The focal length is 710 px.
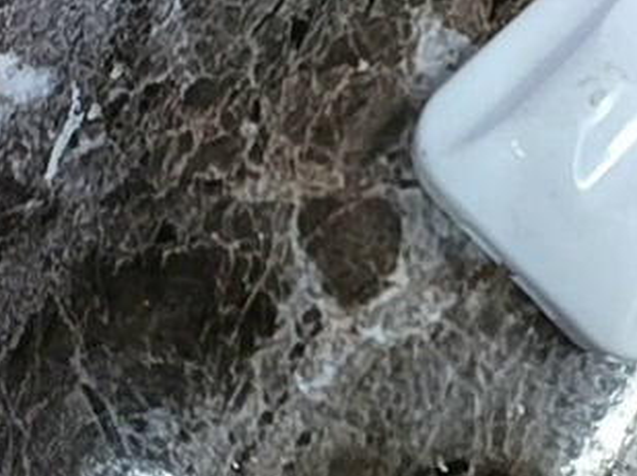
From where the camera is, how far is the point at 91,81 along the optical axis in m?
0.114

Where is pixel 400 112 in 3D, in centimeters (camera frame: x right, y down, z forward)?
(1.3, -1.9, 10.8)

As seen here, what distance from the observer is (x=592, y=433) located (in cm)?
10.0

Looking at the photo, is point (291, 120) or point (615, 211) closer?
point (615, 211)

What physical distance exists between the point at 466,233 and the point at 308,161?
2.7 centimetres

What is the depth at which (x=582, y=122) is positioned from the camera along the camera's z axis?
0.084 meters

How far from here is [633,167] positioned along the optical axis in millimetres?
82

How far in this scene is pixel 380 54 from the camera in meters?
0.109

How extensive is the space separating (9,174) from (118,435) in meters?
0.047

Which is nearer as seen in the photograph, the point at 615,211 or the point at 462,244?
the point at 615,211

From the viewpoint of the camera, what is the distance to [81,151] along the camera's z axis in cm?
11.3

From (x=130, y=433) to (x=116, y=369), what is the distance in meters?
0.010

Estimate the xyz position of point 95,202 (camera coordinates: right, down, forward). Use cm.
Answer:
(-3.6, -0.5, 11.2)

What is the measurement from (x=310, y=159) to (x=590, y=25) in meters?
0.046

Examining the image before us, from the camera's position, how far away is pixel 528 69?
3.50 inches

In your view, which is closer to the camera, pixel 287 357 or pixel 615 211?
pixel 615 211

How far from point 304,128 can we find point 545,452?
62 millimetres

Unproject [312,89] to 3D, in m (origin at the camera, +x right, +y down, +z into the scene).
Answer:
(-0.001, -0.023, 0.110)

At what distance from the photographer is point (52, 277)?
4.38 inches

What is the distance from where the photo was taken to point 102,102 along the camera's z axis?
0.372 ft

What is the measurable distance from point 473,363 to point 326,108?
0.045 m
